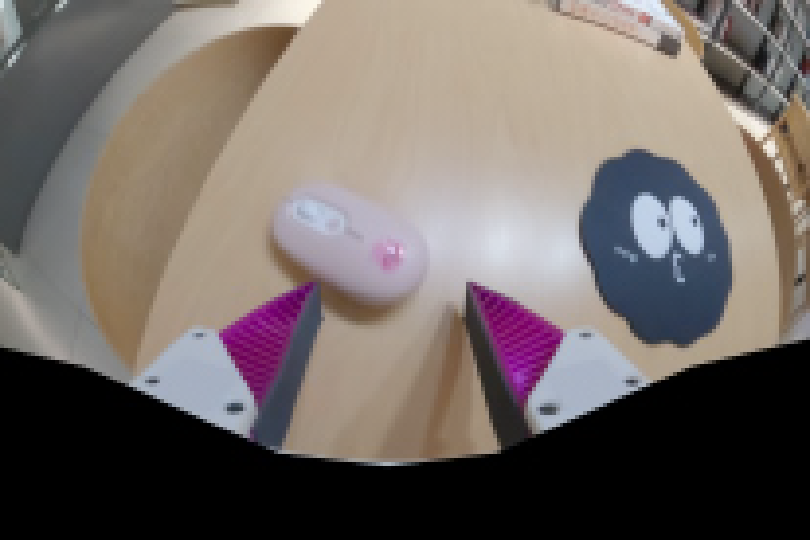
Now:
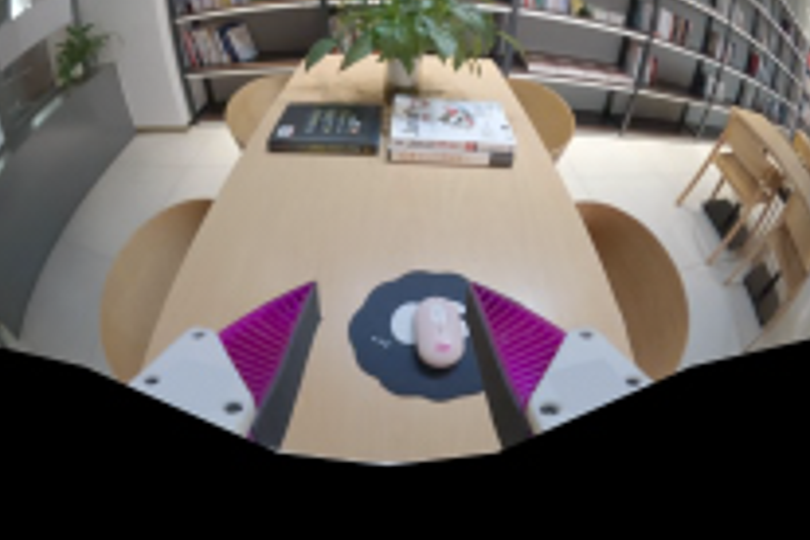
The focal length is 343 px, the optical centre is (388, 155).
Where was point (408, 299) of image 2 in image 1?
[644, 190]
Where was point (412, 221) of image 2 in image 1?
[611, 84]
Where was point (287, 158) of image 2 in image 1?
out of view
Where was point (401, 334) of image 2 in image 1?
[646, 244]
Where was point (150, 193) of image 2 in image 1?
hidden
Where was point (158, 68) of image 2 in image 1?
out of view
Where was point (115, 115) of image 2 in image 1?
out of view
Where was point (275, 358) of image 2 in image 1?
on the gripper
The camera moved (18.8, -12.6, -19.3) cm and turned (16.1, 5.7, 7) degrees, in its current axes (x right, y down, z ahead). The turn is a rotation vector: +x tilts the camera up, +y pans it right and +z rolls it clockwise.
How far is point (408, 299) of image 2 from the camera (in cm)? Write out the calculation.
In image 1: (644, 190)
Lens distortion: too large to triangulate
Estimated depth ≈ 45.1 cm
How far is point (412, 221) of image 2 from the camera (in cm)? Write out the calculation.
In image 1: (611, 84)
Lens distortion: too large to triangulate
Estimated depth ≈ 58.1 cm
